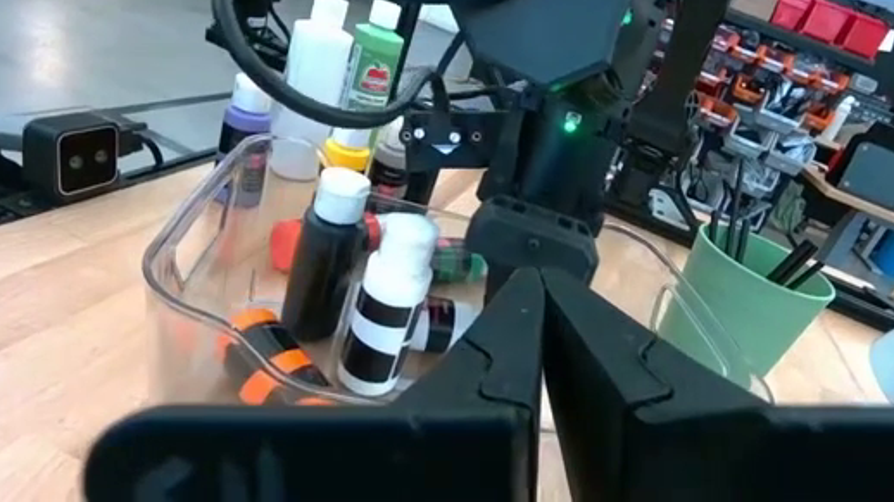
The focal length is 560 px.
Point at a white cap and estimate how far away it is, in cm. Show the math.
Location: (344, 188)
Endpoints: (334, 224), (348, 170)
Size in pixels = sqrt((348 - 334)^2 + (224 - 170)^2) = 56 px
Actual size: about 3.0 cm
Depth = focal length * actual size / size in pixels = 560 * 3.0 / 56 = 30.0 cm
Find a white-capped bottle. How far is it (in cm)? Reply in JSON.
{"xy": [320, 45], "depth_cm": 46.3}
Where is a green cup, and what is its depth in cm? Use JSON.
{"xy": [765, 313], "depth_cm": 32.4}
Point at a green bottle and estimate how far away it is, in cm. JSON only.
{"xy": [378, 43], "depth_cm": 54.4}
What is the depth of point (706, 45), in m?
0.566
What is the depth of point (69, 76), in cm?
252.3
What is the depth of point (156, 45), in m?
3.221
